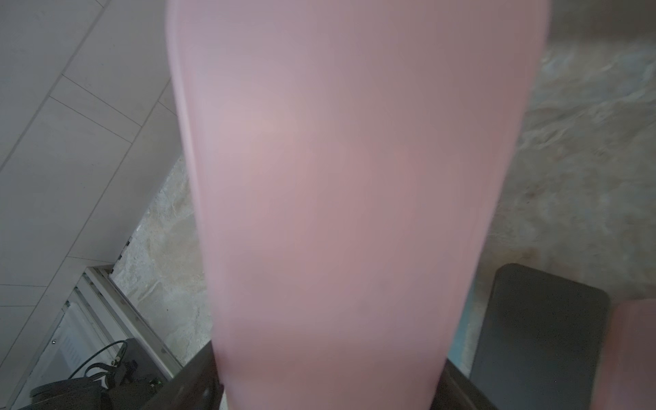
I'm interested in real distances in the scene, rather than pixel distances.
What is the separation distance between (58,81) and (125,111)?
0.303ft

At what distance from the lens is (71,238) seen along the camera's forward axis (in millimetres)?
446

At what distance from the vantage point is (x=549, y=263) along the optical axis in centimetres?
22.1

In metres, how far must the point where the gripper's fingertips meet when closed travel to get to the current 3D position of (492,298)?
0.201

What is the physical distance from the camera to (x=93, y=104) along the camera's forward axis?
41.0 centimetres

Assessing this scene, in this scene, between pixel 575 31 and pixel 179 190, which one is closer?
pixel 575 31

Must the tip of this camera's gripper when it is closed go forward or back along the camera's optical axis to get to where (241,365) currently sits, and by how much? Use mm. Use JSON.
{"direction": "back", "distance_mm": 19}

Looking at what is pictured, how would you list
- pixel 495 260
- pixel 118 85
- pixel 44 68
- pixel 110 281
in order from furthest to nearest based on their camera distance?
pixel 110 281
pixel 118 85
pixel 44 68
pixel 495 260

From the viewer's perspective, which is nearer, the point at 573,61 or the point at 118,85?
the point at 573,61

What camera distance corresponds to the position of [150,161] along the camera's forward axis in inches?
20.17

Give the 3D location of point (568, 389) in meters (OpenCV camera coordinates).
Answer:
(0.198, 0.126, 0.181)

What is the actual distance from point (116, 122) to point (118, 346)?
15.09 inches

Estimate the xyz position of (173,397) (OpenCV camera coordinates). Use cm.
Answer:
(-3.9, 4.5, 6.2)

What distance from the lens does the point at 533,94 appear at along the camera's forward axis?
0.871 ft

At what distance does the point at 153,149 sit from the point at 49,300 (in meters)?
0.340

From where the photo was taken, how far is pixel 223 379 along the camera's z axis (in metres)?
0.077

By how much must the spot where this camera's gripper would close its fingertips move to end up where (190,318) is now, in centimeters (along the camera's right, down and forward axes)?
(-20.2, 9.8, 26.7)

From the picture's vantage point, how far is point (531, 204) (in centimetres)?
23.9

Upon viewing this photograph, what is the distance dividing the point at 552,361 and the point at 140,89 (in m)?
0.707

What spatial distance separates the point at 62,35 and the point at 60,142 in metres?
0.156

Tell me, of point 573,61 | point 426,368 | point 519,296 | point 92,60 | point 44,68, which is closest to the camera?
point 426,368

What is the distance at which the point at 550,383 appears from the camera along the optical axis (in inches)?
7.27

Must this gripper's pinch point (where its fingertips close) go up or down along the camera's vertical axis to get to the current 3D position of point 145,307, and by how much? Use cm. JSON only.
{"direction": "down", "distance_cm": 9.8}

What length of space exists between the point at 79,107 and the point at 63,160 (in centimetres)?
9.0

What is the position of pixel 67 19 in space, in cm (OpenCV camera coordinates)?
(-39.0, -28.8, 35.9)

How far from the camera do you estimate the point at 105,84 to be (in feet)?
1.367

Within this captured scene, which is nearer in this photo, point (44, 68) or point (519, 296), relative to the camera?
point (519, 296)
